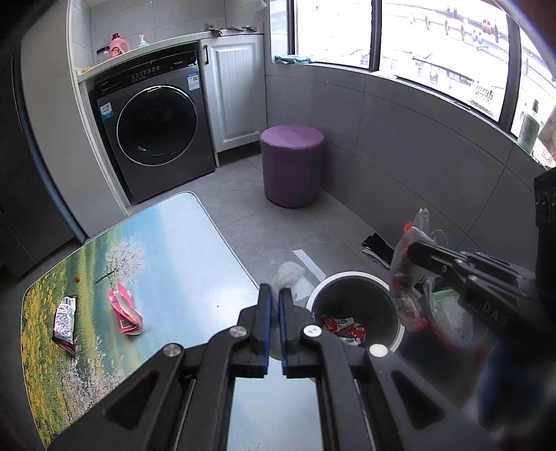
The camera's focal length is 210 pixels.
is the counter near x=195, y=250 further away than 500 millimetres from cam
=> No.
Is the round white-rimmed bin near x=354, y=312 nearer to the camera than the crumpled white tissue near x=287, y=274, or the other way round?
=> The crumpled white tissue is closest.
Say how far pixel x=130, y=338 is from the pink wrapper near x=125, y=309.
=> Around 43 millimetres, point to point.
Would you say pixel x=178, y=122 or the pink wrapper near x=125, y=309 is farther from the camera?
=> Pixel x=178, y=122 is further away.
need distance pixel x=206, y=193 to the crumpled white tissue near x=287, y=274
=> Straight line: 1190 millimetres.
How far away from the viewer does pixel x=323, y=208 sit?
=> Its depth is about 1080 millimetres.
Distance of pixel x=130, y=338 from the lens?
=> 220 millimetres or so.
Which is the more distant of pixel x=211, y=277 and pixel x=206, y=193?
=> Pixel x=206, y=193 sits farther back.
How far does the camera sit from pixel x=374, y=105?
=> Somewhere near 652 millimetres.
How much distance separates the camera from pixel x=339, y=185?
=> About 1056 millimetres.
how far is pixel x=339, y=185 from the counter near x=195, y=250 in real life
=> I'd say 911 millimetres.
